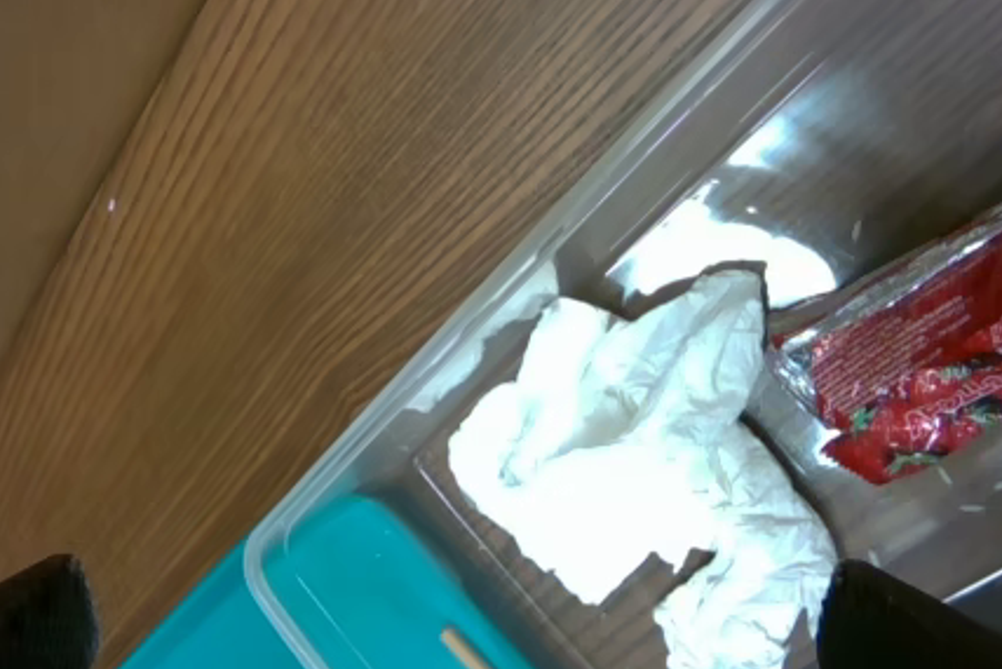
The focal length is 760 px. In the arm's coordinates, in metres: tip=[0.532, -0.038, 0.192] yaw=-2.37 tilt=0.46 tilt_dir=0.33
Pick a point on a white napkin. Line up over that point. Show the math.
White napkin: at (608, 461)
Where the gripper would land: (674, 310)
Gap right in the image: about -0.016 m
Gap up in the image: about -0.051 m
Image right, in the arm's axes = (cos(yaw), sin(yaw)) = (cos(-2.37), sin(-2.37)) = (-0.717, -0.697)
Image up, in the arm's axes = (-sin(yaw), cos(yaw)) = (0.697, -0.717)
Move = gap right * image right + gap up * image up = -0.016 * (-0.717, -0.697) + (-0.051) * (0.697, -0.717) = (-0.024, 0.048) m
Goal = tip + move = (0.532, -0.038) + (-0.024, 0.048) = (0.508, 0.010) m
Length of the move = sqrt((-0.024)^2 + 0.048^2) = 0.054 m
Already lined up (within 0.02 m)? 0.054 >= 0.02, so no
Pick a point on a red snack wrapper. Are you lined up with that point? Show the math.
Red snack wrapper: at (958, 332)
Where the gripper would land: (674, 310)
Gap right in the image: about 0.079 m
Gap up in the image: about 0.004 m
Image right, in the arm's axes = (cos(yaw), sin(yaw)) = (cos(-2.37), sin(-2.37)) = (-0.717, -0.697)
Image up, in the arm's axes = (-sin(yaw), cos(yaw)) = (0.697, -0.717)
Move = gap right * image right + gap up * image up = 0.079 * (-0.717, -0.697) + 0.004 * (0.697, -0.717) = (-0.054, -0.058) m
Goal = tip + move = (0.532, -0.038) + (-0.054, -0.058) = (0.478, -0.096) m
Length of the move = sqrt((-0.054)^2 + (-0.058)^2) = 0.079 m
Lined up (within 0.02 m)? 0.079 >= 0.02, so no
